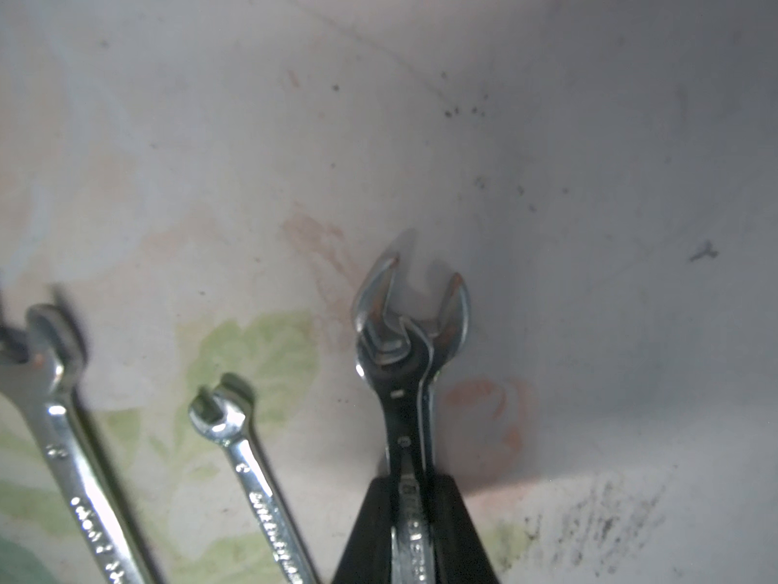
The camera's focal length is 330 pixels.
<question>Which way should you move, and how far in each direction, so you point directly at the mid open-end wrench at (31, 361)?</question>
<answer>0.091 meters to the left, 0.040 meters up</answer>
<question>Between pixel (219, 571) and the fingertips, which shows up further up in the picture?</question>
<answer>the fingertips</answer>
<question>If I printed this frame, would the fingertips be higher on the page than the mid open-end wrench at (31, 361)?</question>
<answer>no</answer>
